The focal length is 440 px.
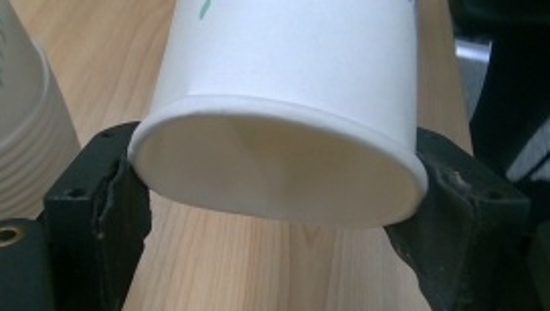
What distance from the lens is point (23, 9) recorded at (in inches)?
11.90

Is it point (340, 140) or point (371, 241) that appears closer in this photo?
point (340, 140)

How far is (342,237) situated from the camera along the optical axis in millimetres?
241

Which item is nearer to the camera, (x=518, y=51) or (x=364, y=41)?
(x=364, y=41)

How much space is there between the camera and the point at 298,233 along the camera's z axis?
238 millimetres

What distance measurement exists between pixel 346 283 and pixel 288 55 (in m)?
0.18

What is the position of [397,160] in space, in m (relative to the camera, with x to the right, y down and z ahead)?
(0.020, 0.001, 0.076)

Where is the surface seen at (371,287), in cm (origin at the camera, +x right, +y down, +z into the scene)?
(4.9, 6.8, 22.8)

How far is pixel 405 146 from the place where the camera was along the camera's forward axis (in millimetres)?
77

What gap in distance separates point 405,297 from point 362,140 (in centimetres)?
18.2

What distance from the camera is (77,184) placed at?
0.243 feet

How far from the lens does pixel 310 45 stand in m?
0.07

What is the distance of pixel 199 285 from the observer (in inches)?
8.42

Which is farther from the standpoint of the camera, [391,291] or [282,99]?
[391,291]

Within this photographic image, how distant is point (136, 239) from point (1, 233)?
0.03 metres

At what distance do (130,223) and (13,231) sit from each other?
2.3 centimetres

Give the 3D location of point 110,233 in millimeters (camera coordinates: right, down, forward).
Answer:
(-29, 14, 76)

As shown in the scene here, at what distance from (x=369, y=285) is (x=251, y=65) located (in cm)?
18.8

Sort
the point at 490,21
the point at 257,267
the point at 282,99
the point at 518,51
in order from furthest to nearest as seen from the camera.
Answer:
the point at 518,51 > the point at 490,21 > the point at 257,267 > the point at 282,99

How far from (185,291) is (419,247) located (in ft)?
0.49

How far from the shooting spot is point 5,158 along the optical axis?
13.4 cm

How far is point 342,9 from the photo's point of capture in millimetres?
74

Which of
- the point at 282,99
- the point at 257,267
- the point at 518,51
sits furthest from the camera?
the point at 518,51
